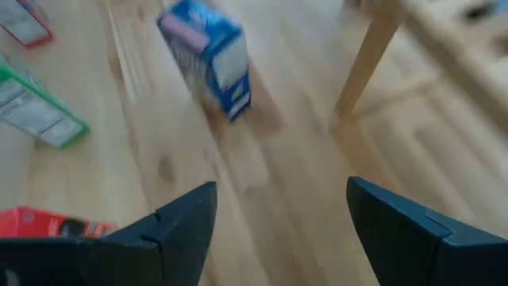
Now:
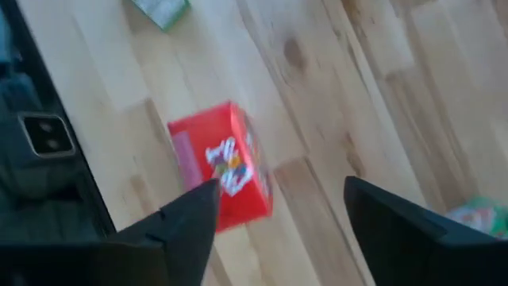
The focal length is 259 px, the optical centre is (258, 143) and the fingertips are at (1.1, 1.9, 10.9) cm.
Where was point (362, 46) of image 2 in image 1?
[225, 164]
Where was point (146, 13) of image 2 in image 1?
[33, 133]
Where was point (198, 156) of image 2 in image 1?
out of view
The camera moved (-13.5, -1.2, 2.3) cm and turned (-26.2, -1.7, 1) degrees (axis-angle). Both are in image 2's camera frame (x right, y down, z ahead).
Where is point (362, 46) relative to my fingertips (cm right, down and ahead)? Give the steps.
Match in image 1: (225, 164)
Lens distortion: small
Without the rotation = (225, 164) rotated by (26.2, 1.7, -1) degrees = (230, 41)
Parallax in x = 230 - 362 = -132 px
Pixels from centre = 230 - 258 = -28 px
Depth = (focal length * move right - pixels from centre * move ahead) / parallax = (259 * (-13.5) - (-28) * 2.3) / (-132) = (-3496.5 - (-64.4)) / (-132) = -3432.1 / (-132) = 26.0 cm
Right of the camera = (x - centre x) * depth / focal length = (362 - 258) * 26.0 / 259 = 10.4 cm
Down from the camera = (y - centre y) * depth / focal length = (46 - 143) * 26.0 / 259 = -9.7 cm
From the fingertips = (right, down, depth) - fingertips = (10.4, -9.7, 26.0) - (1.1, 1.9, 10.9) = (9.3, -11.6, 15.1) cm
Between the fingers? no
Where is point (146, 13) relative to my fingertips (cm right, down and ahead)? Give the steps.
Match in image 1: (33, 133)
Lens distortion: small
Without the rotation = (33, 133) rotated by (26.2, 1.7, -1) degrees = (17, 10)
Parallax in x = 17 - 146 = -129 px
Pixels from centre = 17 - 258 = -241 px
Depth = (focal length * move right - pixels from centre * move ahead) / parallax = (259 * (-13.5) - (-241) * 2.3) / (-129) = (-3496.5 - (-554.3)) / (-129) = -2942.2 / (-129) = 22.8 cm
Right of the camera: about -10.1 cm
Down from the camera: about -11.6 cm
From the fingertips = (right, down, depth) - fingertips = (-10.1, -11.6, 22.8) - (1.1, 1.9, 10.9) = (-11.2, -13.5, 11.9) cm
Between the fingers? no
